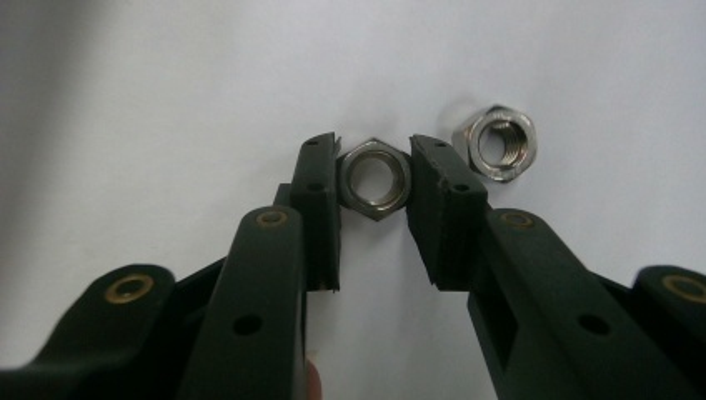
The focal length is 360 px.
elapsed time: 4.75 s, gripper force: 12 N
What's the depth to the steel hex nut @ [375, 179]? In cm, please. -> 10cm
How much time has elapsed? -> 4.75 s
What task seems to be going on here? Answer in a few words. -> Picking up a metal nut
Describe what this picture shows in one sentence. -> A dark gripper has its two jaws around a metal hex nut on a plain white surface, with another hex nut lying just to the right.
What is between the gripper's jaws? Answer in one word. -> Nut
